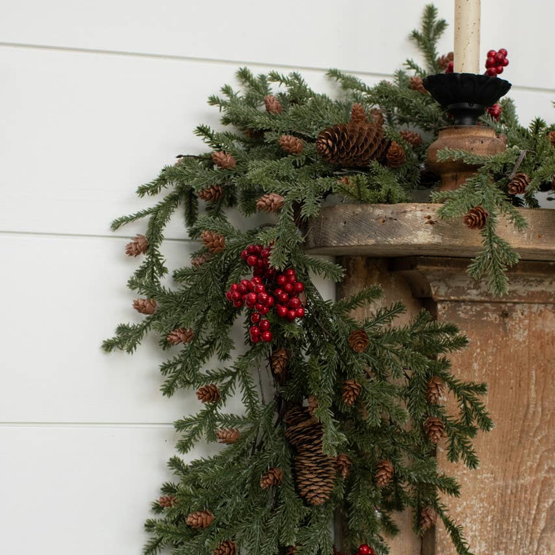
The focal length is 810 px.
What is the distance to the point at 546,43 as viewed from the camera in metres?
1.02

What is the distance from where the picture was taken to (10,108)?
0.90 m

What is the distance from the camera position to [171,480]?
35.4 inches

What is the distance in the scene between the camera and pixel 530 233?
2.64ft

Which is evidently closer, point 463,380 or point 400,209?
point 400,209

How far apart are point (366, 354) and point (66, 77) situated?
445mm

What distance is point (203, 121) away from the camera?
3.07ft

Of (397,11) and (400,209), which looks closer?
(400,209)

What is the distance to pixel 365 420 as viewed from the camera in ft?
2.86

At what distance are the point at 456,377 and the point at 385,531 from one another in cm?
19

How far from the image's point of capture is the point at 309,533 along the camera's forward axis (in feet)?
2.72

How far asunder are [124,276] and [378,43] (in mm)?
405

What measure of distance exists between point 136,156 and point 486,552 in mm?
602

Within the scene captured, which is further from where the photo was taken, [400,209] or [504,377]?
[504,377]

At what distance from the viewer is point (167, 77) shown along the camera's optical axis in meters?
0.93

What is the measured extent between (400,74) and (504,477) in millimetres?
483

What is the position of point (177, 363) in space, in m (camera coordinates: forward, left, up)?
(0.88, 0.11, -0.09)

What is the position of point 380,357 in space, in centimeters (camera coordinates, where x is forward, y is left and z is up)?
(84, -11, -8)

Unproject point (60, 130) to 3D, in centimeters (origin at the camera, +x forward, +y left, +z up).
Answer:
(90, 24, 16)

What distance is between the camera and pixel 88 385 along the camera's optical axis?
893 millimetres

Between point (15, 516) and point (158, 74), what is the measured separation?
1.68ft
